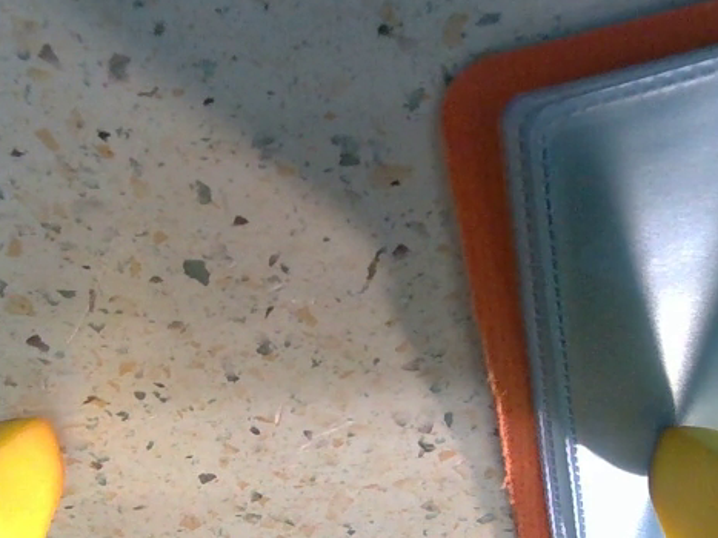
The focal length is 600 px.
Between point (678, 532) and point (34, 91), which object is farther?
point (678, 532)

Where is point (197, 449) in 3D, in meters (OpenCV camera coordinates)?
(-0.027, 0.030, 0.100)

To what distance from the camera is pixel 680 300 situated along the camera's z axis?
0.084 metres

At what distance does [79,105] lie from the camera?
0.072 m

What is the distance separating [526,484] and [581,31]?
0.074 m

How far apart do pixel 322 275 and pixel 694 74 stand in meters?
0.053

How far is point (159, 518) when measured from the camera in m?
0.108

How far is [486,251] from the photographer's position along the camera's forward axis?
83 millimetres

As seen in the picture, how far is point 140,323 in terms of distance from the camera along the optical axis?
0.288 ft

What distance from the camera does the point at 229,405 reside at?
0.313ft

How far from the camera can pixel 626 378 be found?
9.1cm

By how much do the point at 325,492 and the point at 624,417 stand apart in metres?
0.051

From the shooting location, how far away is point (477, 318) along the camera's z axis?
8.9 cm

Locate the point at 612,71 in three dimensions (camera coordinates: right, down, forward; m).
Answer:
(0.030, -0.024, 0.070)

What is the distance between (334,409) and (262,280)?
0.084 ft

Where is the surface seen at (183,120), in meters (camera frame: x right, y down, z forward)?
(-0.022, -0.019, 0.073)

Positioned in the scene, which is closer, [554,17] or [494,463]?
[554,17]

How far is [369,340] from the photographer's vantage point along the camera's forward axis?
0.297ft

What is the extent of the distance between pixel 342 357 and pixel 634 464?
2.05 inches

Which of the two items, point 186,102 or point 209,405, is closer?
point 186,102
